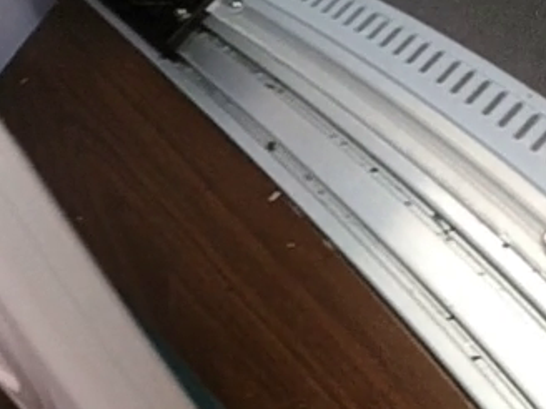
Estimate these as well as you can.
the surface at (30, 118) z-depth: 0.498 m
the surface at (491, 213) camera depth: 0.252 m
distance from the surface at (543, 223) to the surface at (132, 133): 0.290 m
